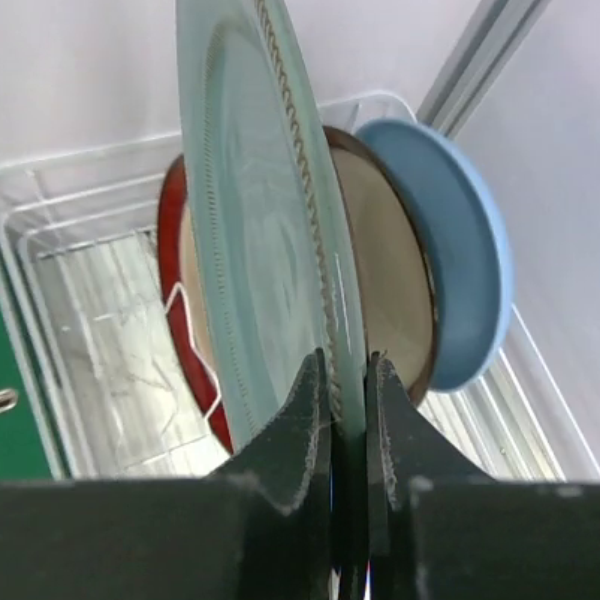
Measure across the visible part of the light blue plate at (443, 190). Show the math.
True size ≈ 16.1 cm
Edges: (414, 124), (486, 368)
Size in the image = √((486 - 414)² + (368 - 124)²) = 254 px
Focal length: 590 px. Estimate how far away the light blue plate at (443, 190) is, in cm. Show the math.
Depth = focal length · true size / size in the image = 590 · 16.1 / 254 = 37.4 cm
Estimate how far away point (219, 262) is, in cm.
27.1
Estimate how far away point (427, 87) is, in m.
0.487
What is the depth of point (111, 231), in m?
0.464
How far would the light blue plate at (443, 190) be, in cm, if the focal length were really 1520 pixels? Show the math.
Depth = focal length · true size / size in the image = 1520 · 16.1 / 254 = 96.3 cm
